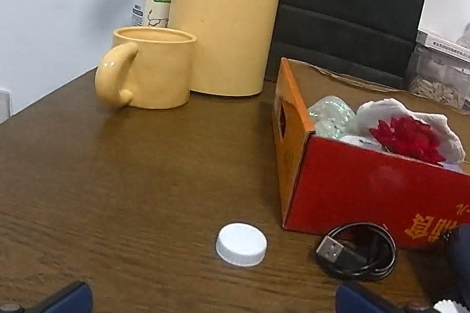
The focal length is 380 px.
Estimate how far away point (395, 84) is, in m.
0.559
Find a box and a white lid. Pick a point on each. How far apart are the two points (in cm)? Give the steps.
Box: pixel (330, 183), depth ≈ 23.0 cm
White lid: pixel (239, 245), depth ≈ 22.1 cm
Gap in the image plane ≈ 6.8 cm
Depth gap = 23.0 − 22.1 = 0.9 cm
Distance = √(gap in the image plane² + depth gap²) = √(6.8² + 0.9²) = 6.9 cm
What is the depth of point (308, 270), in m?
0.225
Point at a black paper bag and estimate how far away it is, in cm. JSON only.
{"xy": [350, 12], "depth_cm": 52.8}
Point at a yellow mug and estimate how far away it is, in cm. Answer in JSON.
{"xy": [146, 70], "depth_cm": 38.2}
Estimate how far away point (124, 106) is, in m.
0.399
